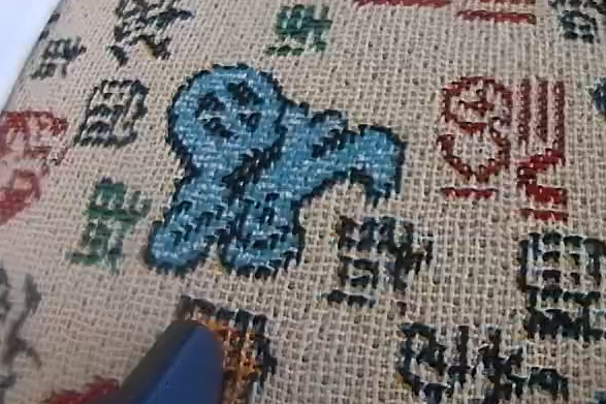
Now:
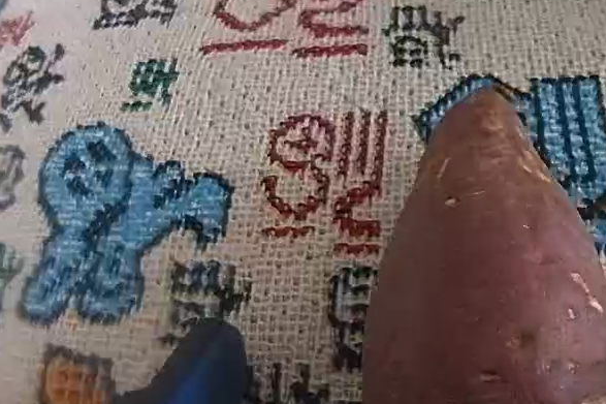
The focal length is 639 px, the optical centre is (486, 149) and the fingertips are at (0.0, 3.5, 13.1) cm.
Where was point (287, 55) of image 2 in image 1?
[452, 16]
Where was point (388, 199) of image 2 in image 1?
[573, 169]
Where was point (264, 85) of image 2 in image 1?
[431, 43]
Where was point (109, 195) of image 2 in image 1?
[257, 140]
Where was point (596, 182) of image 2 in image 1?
out of view
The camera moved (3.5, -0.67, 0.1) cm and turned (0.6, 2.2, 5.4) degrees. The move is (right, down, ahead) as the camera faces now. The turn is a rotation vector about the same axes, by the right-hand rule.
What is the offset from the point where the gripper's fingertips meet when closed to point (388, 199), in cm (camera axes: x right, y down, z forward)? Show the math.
Same point in image 1: (573, 169)
Lens distortion: small
With the camera's turn undone = (573, 169) rotated by (-0.6, -2.2, -5.4) degrees = (550, 168)
Shift in x = 550 - 388 = 162 px
Pixels from centre = 550 - 486 = 64 px
Depth = (focal length * move right - pixels from centre * move ahead) / shift = (639 * 3.5 - 64 * 0.1) / 162 = (2236.5 - 6.4) / 162 = 2230.1 / 162 = 13.8 cm
Right of the camera = (x - centre x) * depth / focal length = (388 - 486) * 13.8 / 639 = -2.1 cm
Down from the camera = (y - centre y) * depth / focal length = (199 - 149) * 13.8 / 639 = 1.1 cm
From the fingertips = (right, down, depth) - fingertips = (-2.1, 1.1, 13.8) - (0.0, 3.5, 13.1) = (-2.1, -2.4, 0.7) cm
Between the fingers? no
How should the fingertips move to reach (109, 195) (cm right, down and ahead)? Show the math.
Same point in image 1: (257, 140)
Lens distortion: too large to triangulate
Depth by eye ≈ 13.8 cm
Right of the camera ≈ -9.3 cm
Down from the camera ≈ 1.2 cm
From the fingertips = (right, down, depth) - fingertips = (-9.3, 1.2, 13.8) - (0.0, 3.5, 13.1) = (-9.3, -2.3, 0.7) cm
Between the fingers? no
